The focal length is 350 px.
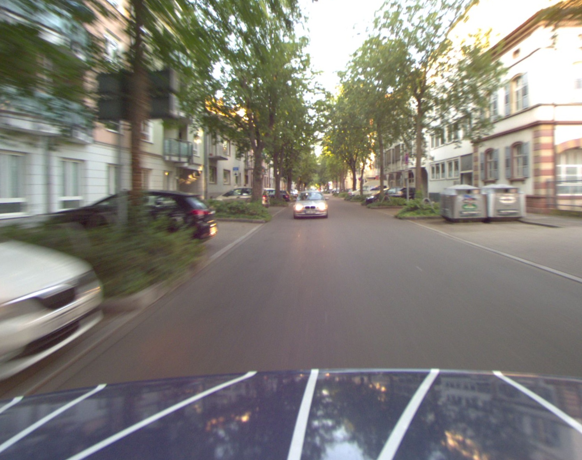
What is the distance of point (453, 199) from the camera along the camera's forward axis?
46.0 ft

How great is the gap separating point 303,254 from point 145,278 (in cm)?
440

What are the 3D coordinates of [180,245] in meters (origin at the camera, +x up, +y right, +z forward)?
(-0.28, -2.10, 7.06)

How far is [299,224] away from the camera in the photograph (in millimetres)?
16207

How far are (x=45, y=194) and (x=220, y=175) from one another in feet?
71.7

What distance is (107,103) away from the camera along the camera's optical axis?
8.07 metres

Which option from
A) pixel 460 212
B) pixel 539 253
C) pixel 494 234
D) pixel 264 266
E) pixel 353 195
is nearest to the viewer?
pixel 264 266

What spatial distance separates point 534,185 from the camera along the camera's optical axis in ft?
54.7

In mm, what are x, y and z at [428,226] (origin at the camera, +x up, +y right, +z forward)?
(187, 5954, 14914)

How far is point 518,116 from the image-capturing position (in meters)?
17.7

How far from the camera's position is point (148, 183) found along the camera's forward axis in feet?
65.6

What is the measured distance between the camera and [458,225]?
14.5 m

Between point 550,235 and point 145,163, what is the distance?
18.4 meters

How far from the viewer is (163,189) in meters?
21.4

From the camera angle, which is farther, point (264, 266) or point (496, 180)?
point (496, 180)

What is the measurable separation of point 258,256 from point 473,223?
996 centimetres

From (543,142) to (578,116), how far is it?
210cm

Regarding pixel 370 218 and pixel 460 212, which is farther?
pixel 370 218

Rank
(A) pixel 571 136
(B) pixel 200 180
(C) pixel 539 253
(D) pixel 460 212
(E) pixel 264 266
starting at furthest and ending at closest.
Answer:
(B) pixel 200 180 > (A) pixel 571 136 > (D) pixel 460 212 > (C) pixel 539 253 > (E) pixel 264 266

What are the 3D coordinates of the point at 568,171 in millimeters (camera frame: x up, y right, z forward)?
(2912, 13962, 16648)

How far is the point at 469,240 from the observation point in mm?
10779

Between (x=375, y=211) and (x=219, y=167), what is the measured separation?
54.1 feet

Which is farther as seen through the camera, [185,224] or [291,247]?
[291,247]
